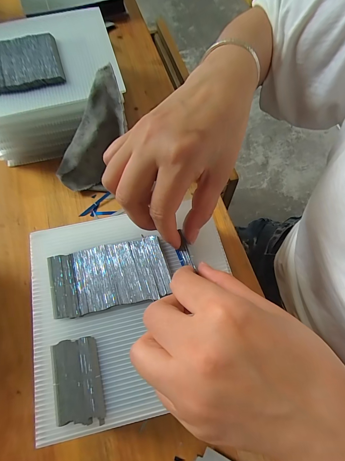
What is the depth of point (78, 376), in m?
0.18
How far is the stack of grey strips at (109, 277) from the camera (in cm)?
20.5
